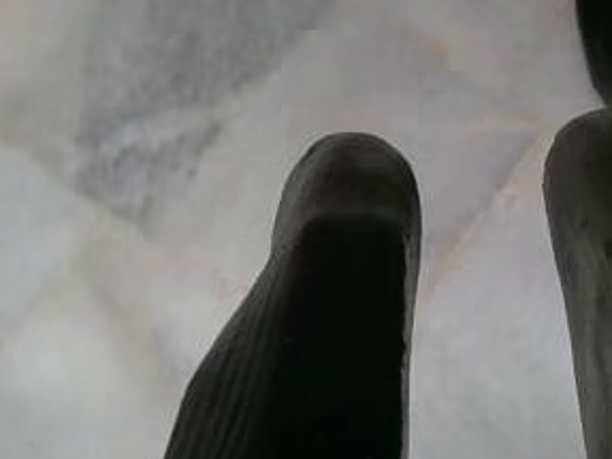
Tell me how far into the scene the spot at (x=182, y=80) sits, measured from the camera. Answer in inches. Reply in plain English.
Answer: The camera is 26.8 inches from the spot at (x=182, y=80).
Give me the direct distance from the spot at (x=99, y=327) to the spot at (x=493, y=312). Answer in inches. Reply in plain English.
Answer: Close to 12.9 inches.
Which is at a greater distance from the camera, the spot at (x=99, y=327) or the spot at (x=493, y=312)? Reply in plain English.
Answer: Probably the spot at (x=99, y=327).
